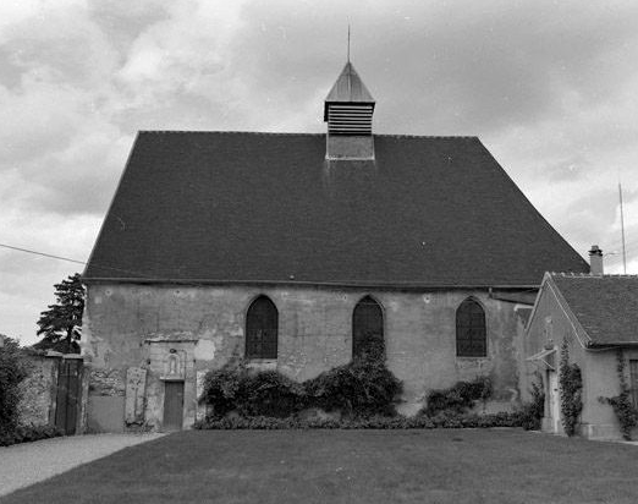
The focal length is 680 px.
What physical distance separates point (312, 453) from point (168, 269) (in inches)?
432

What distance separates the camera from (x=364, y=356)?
2273 cm

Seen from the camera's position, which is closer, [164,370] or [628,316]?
[628,316]

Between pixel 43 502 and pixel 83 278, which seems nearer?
pixel 43 502

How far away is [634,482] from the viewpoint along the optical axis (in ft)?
31.6

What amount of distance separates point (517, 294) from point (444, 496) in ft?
51.7

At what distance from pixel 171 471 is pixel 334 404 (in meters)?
11.7

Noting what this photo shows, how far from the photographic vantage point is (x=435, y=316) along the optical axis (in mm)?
23421

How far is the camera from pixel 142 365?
2247cm

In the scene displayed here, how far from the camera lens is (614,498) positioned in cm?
849

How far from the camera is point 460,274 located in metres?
23.6

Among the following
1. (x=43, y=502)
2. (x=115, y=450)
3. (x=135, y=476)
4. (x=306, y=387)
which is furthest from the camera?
(x=306, y=387)

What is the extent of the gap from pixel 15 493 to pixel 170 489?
85.2 inches

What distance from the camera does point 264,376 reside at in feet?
73.0

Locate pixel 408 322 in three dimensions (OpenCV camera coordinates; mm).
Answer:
(3109, 2433, 23366)

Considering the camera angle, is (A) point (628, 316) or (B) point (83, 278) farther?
(B) point (83, 278)

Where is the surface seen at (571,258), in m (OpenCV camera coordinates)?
(9.19, 0.25, 24.56)

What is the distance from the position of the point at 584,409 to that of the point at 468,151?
13895 millimetres

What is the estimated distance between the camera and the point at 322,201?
2589 cm

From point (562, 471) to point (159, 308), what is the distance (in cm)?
1523

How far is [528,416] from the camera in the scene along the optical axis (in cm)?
2108

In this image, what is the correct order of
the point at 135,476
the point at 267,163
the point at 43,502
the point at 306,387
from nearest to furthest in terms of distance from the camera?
the point at 43,502 → the point at 135,476 → the point at 306,387 → the point at 267,163

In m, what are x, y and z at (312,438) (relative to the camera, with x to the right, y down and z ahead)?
(-0.18, 4.88, 17.66)
